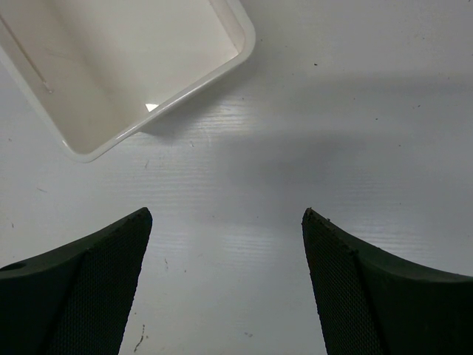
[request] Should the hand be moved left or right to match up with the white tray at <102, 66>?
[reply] Left.
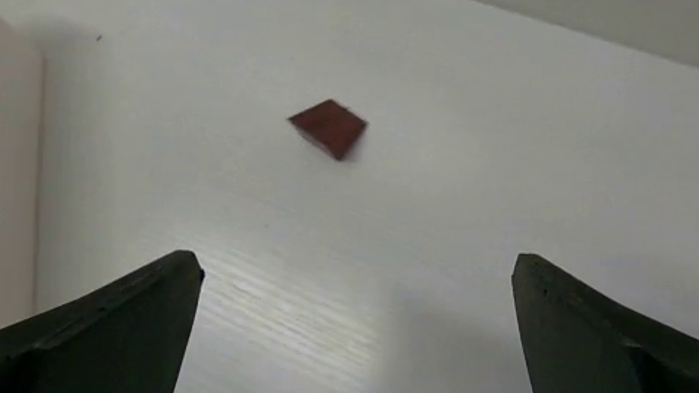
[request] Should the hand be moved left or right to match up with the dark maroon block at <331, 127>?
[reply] Left.
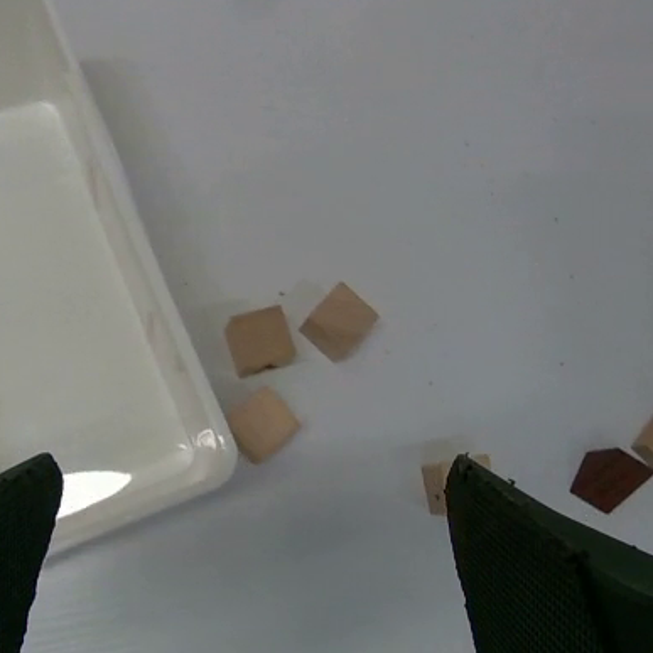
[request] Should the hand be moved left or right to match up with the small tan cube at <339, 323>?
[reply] Right.
